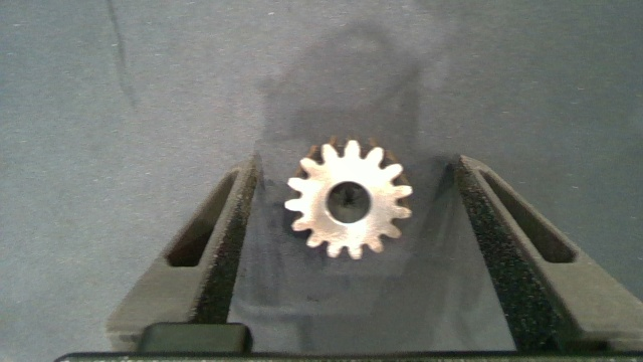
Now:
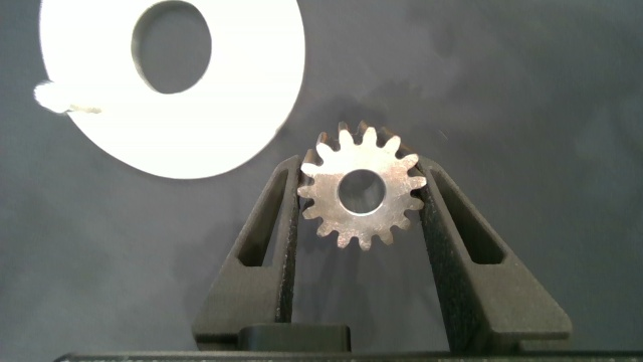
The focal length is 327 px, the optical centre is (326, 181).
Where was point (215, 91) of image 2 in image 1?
out of view
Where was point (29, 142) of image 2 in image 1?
out of view
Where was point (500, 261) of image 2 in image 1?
on the gripper
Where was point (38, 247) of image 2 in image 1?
out of view
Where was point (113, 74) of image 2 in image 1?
out of view
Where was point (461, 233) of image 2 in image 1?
on the gripper
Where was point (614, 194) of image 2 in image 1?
out of view
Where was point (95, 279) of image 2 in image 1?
out of view
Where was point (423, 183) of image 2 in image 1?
on the gripper
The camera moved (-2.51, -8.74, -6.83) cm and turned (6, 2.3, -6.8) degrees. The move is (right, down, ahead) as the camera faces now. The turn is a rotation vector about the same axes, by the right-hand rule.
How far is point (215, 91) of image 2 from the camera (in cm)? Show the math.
In image 1: out of view, so can't triangulate
Estimated depth ≈ 16.9 cm
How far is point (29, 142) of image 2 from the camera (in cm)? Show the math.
In image 1: out of view, so can't triangulate
Estimated depth ≈ 19.0 cm
